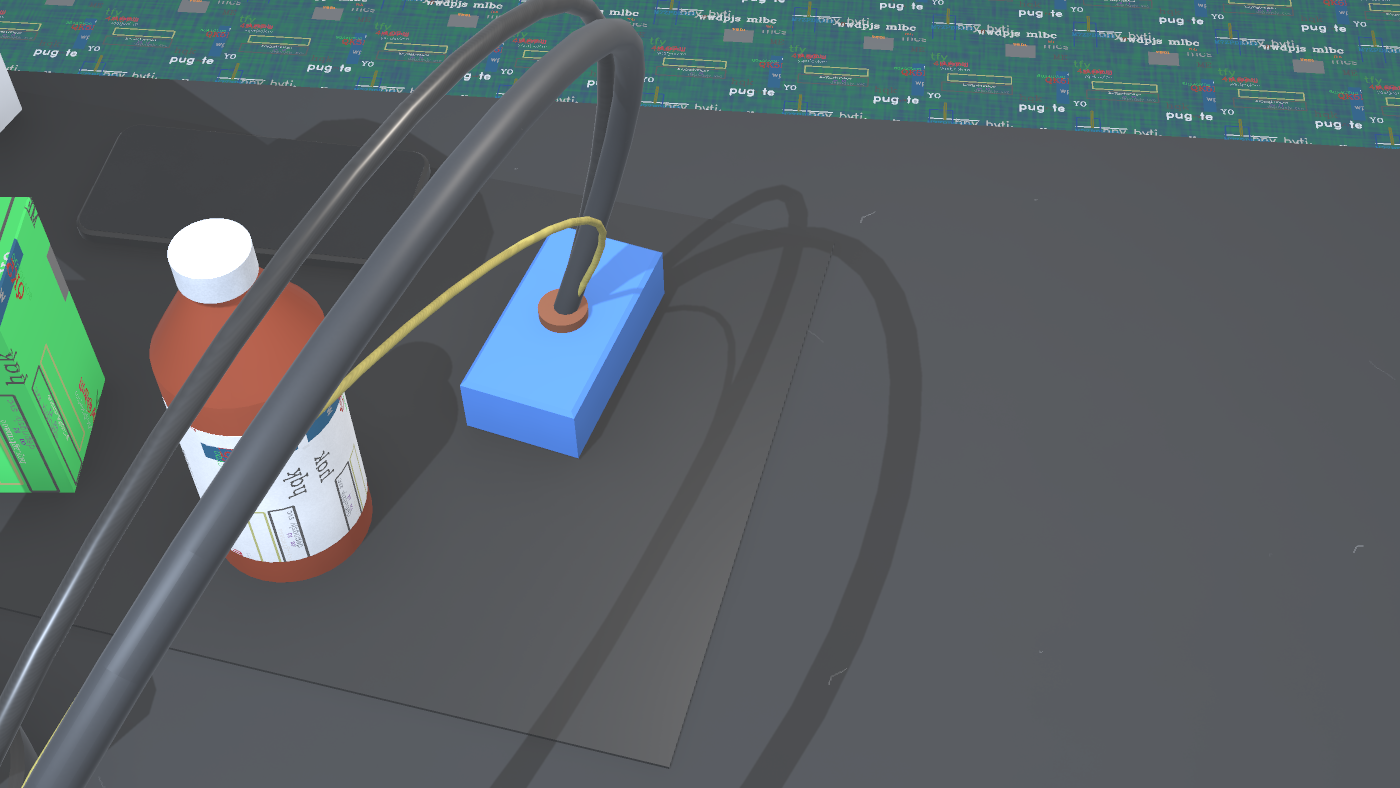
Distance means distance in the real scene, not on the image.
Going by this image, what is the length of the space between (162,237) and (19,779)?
29.7 cm

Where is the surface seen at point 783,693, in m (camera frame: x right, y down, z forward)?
(0.033, 0.119, 0.759)

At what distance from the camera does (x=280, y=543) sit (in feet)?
2.534

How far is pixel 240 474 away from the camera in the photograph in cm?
39.9

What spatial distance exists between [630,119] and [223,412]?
7.37 inches

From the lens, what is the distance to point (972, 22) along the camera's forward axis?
239.0cm

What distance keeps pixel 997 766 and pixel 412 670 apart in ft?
0.767

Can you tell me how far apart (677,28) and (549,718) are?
1742 millimetres

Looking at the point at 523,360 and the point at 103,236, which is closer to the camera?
the point at 523,360

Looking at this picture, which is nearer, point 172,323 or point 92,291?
point 172,323

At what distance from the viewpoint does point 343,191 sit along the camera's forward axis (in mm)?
527

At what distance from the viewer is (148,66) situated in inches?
93.12

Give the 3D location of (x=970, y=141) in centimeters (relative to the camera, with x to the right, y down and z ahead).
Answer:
(13.5, -12.6, 95.4)

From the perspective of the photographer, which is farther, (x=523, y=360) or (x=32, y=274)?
(x=523, y=360)

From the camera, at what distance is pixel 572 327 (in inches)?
32.84

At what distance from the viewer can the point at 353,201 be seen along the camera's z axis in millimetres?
922

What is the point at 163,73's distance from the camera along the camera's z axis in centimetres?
235.7

